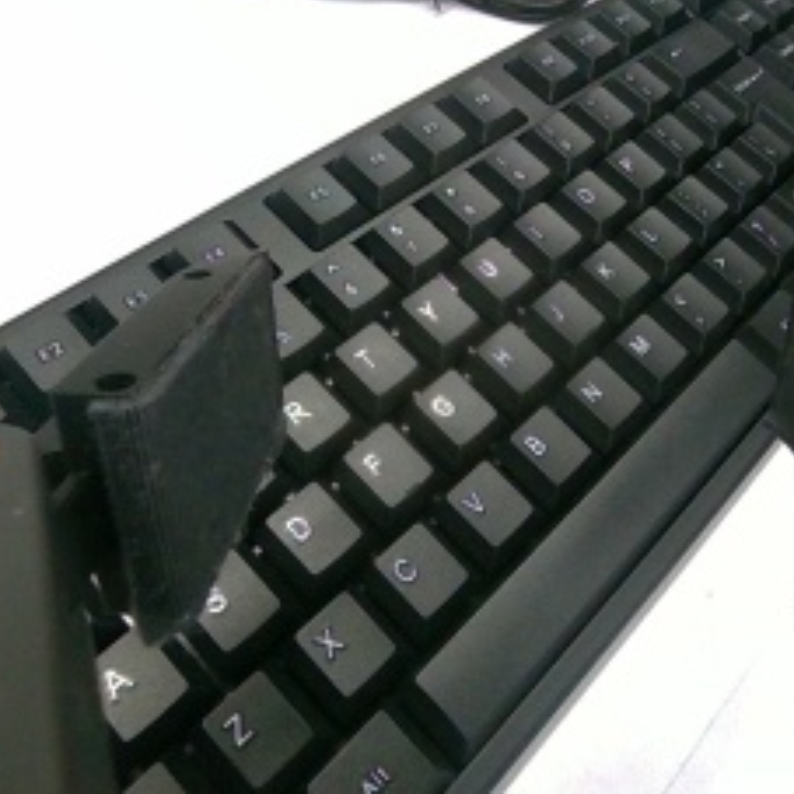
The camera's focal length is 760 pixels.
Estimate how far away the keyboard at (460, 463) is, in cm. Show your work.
Physical size ~ 13.2 cm
Edge pixels: (294, 164), (582, 681)
Size in the image = sqrt((582 - 294)**2 + (681 - 164)**2) = 592 px
Distance = focal length * physical size / size in the image = 760 * 13.2 / 592 = 16.9 cm
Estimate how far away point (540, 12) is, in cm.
25.9
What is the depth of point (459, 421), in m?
0.156
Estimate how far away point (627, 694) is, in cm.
15.5
